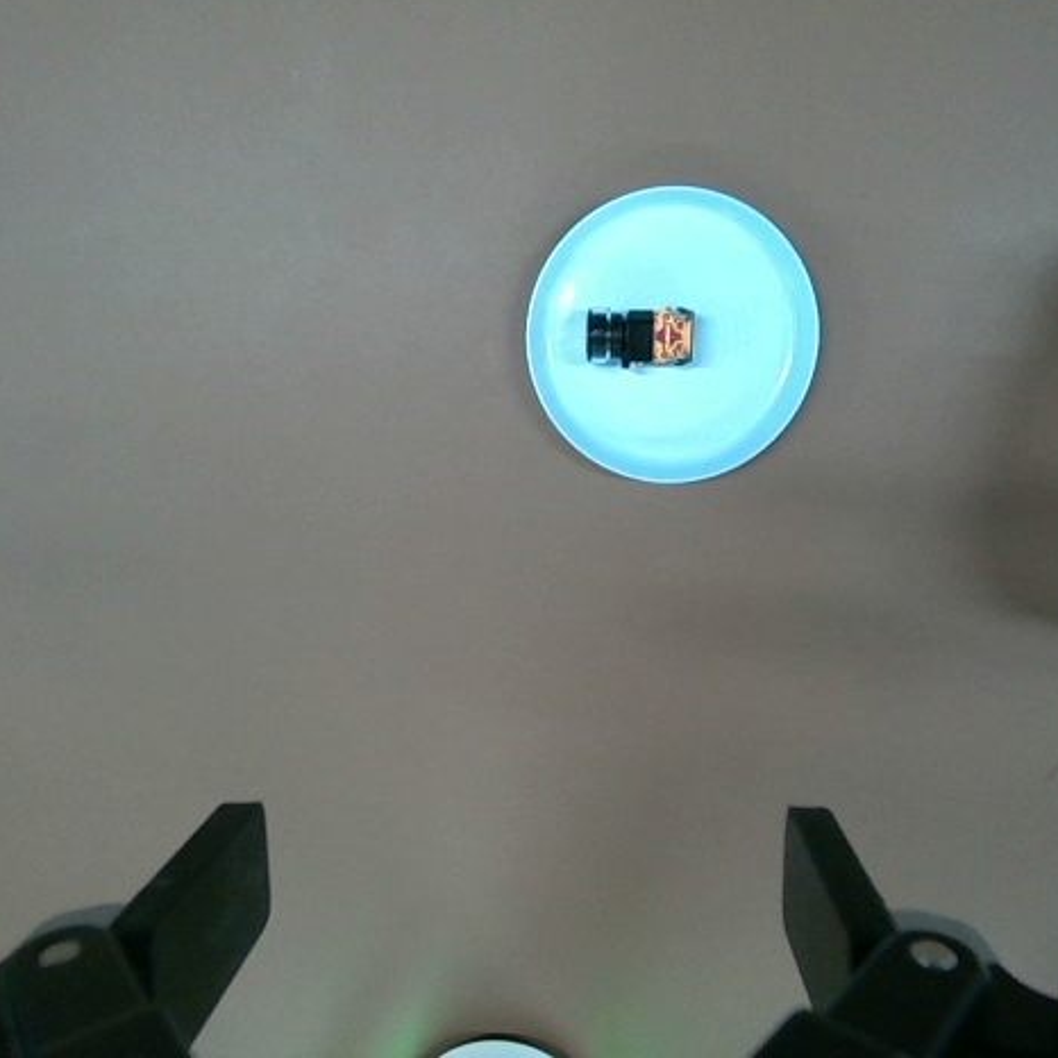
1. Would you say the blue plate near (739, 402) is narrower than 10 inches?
Yep.
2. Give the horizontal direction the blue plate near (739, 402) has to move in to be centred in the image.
left
